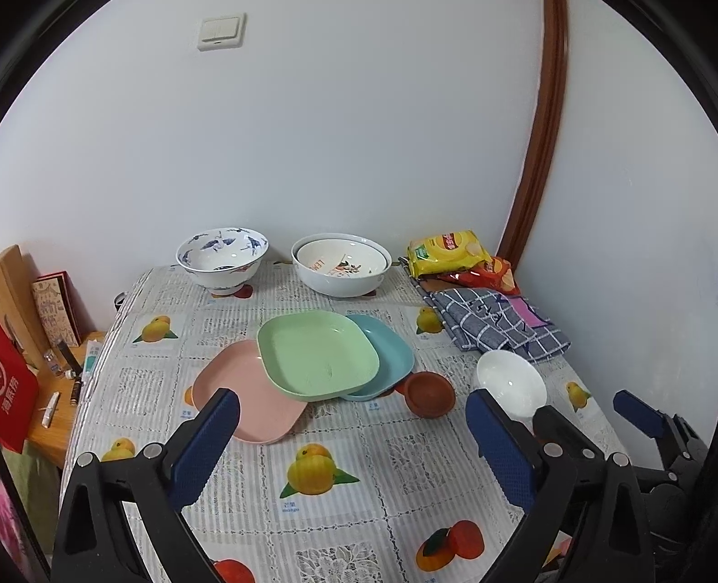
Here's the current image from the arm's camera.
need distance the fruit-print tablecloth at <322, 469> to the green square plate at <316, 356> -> About 14.7 cm.
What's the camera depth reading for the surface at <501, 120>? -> About 55.7 cm.
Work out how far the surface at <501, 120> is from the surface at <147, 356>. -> About 90.9 cm.
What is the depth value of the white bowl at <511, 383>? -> About 37.5 cm.
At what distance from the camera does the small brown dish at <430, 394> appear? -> About 35.9 cm.
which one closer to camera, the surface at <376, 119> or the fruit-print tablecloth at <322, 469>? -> The fruit-print tablecloth at <322, 469>.
